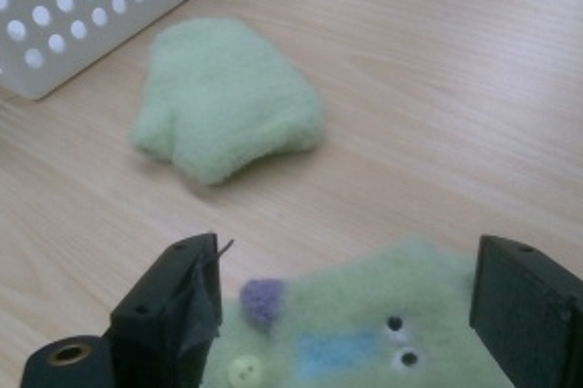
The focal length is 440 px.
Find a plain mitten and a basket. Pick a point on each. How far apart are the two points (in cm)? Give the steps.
Plain mitten: pixel (226, 96), depth ≈ 20.8 cm
Basket: pixel (29, 39), depth ≈ 22.6 cm
Offset in the image plane ≈ 11.1 cm
Depth offset = 22.6 − 20.8 = 1.8 cm
Straight-line distance = √(offset in the image plane² + depth offset²) = √(11.1² + 1.8²) = 11.2 cm
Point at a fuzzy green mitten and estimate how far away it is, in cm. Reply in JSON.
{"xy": [364, 364], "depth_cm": 13.5}
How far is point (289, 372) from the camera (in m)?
0.143
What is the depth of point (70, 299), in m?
0.173
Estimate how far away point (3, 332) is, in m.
0.167
